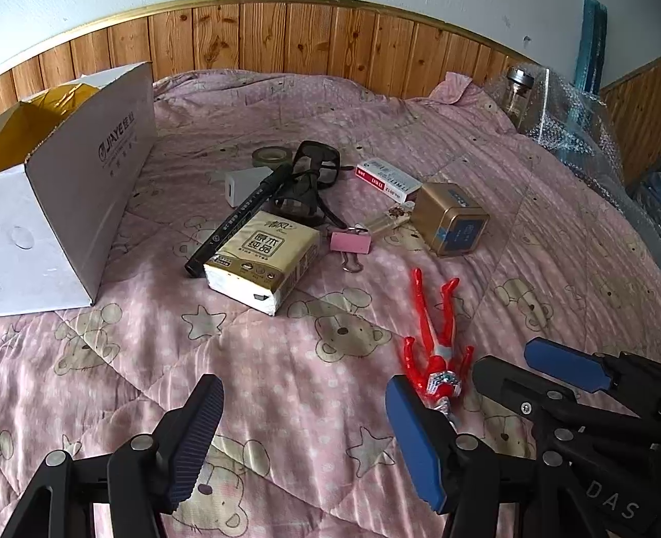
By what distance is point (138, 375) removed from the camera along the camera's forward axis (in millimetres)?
155

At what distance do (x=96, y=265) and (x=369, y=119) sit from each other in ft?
1.538

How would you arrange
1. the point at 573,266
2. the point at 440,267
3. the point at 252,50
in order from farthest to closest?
the point at 252,50 > the point at 573,266 > the point at 440,267

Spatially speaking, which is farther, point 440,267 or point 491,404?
point 440,267

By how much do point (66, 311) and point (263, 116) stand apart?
0.415m

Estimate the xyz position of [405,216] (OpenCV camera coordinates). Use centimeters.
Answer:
(7.2, -5.1, 29.6)

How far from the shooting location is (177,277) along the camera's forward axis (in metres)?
0.213

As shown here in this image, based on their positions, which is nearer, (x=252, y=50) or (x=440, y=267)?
(x=440, y=267)

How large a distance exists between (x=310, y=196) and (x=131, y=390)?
0.682 ft

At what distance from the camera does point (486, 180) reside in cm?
41.2

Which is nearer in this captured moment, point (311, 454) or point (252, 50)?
point (311, 454)

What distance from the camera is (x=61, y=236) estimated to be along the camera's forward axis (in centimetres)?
14.4

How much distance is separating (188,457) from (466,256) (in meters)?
0.276

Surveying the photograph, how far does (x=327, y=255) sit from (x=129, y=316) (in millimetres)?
157

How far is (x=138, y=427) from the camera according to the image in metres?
0.134

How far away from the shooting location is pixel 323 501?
0.124m

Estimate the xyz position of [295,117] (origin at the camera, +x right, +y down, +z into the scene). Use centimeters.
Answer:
(-5.3, -25.3, 47.9)

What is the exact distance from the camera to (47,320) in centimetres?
16.8

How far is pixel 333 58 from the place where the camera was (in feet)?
1.871

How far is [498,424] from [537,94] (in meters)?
0.849

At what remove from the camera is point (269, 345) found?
0.184 meters

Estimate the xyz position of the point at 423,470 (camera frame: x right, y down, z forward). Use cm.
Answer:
(2.7, 5.5, 7.2)

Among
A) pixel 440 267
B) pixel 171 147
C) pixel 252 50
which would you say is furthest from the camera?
pixel 252 50
